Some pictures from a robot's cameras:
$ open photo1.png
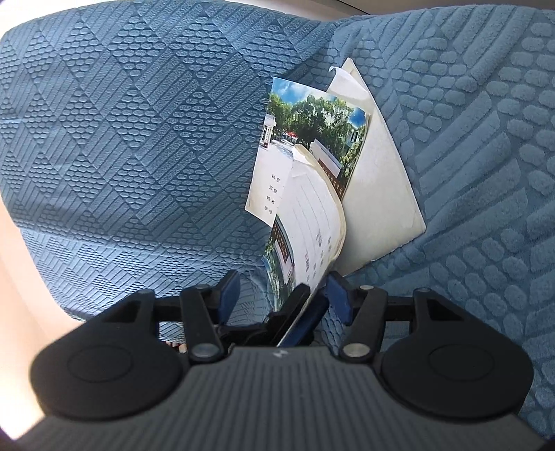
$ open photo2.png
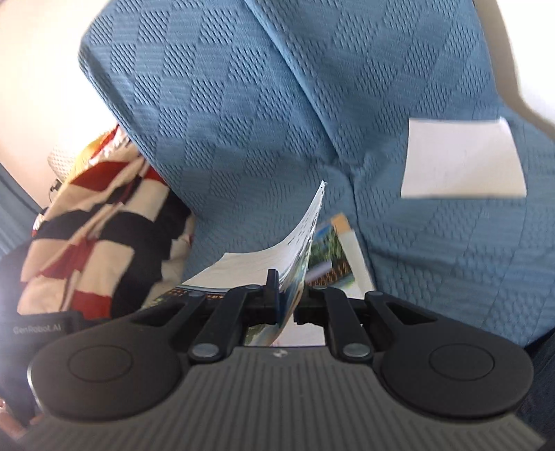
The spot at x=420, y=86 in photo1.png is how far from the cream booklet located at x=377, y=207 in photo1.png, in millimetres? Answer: Approx. 73 millimetres.
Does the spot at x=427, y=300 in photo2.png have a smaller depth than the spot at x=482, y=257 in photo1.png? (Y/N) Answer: N.
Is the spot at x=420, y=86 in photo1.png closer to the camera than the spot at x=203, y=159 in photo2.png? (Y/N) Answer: Y.
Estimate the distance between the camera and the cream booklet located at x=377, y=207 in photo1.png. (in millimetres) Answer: Approx. 140 millimetres.
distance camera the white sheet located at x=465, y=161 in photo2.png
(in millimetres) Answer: Approx. 274 millimetres.
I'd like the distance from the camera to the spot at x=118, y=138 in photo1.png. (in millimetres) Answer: Approx. 262 millimetres.
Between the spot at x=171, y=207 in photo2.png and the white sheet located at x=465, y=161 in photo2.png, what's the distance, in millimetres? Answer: Approx. 565 millimetres.
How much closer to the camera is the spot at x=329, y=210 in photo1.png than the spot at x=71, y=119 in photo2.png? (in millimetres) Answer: 990 millimetres.
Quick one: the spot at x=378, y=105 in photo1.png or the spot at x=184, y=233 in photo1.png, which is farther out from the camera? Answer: The spot at x=184, y=233 in photo1.png.
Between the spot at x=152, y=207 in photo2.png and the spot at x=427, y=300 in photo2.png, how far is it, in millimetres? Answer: Approx. 537 millimetres.
